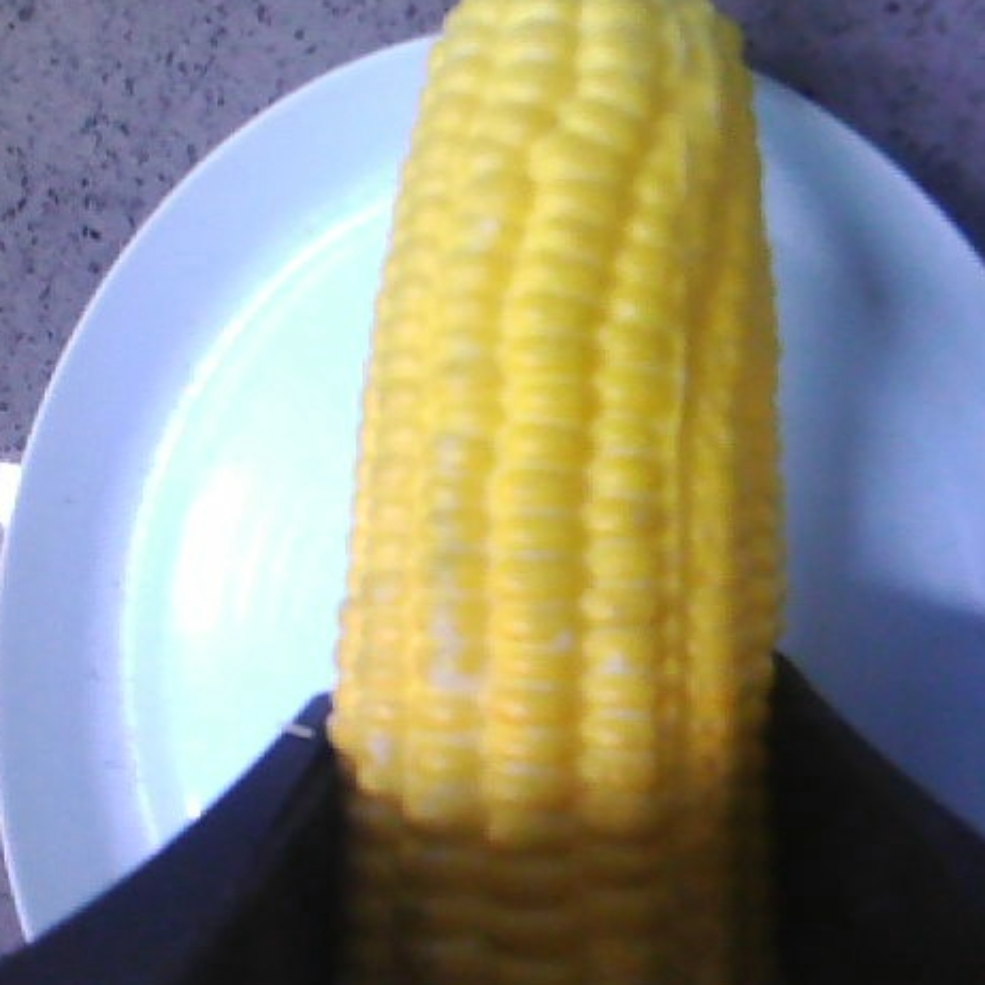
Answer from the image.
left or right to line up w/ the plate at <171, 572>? left
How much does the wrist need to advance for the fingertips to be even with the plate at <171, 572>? 81 mm
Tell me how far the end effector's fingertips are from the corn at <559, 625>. 34 mm
